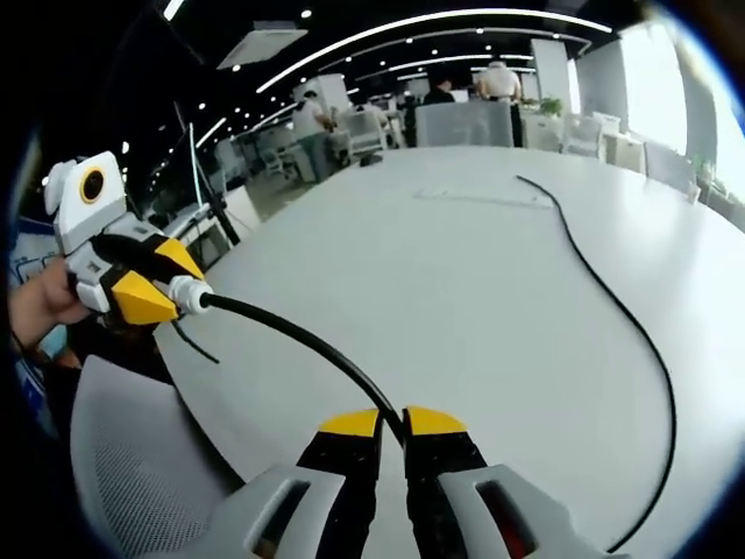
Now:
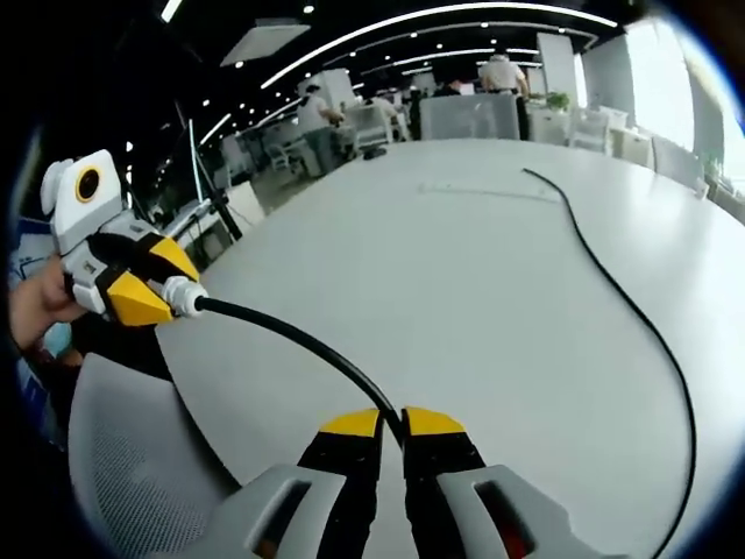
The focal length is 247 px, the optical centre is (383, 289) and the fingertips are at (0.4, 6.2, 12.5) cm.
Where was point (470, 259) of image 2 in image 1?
[467, 263]
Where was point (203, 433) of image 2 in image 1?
[206, 433]
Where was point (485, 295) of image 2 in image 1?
[482, 298]
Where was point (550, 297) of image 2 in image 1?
[543, 300]
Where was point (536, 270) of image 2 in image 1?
[529, 274]
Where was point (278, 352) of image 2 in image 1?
[284, 352]
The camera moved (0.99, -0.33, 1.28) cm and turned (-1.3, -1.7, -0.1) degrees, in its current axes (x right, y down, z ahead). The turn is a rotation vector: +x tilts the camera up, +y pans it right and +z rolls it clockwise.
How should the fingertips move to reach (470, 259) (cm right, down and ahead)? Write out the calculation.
Match in image 1: (467, 263)
Lens distortion: small
Without the rotation = (467, 263) rotated by (1.3, 1.7, 0.1) degrees = (476, 257)
Shift in x = 476 - 470 = 6 px, too small to triangulate
Depth by eye ~ 30.3 cm
Right of the camera ~ 11.3 cm
Down from the camera ~ -3.9 cm
Offset = (right, down, depth) - fingertips = (11.3, -3.9, 30.3) - (0.4, 6.2, 12.5) = (10.9, -10.1, 17.8) cm
Between the fingers? no
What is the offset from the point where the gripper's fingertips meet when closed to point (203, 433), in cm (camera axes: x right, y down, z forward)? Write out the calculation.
Match in image 1: (206, 433)
Lens distortion: too large to triangulate
Depth by eye ~ 19.3 cm
Right of the camera ~ -21.2 cm
Down from the camera ~ 17.0 cm
Offset = (right, down, depth) - fingertips = (-21.2, 17.0, 19.3) - (0.4, 6.2, 12.5) = (-21.6, 10.8, 6.8) cm
Between the fingers? no
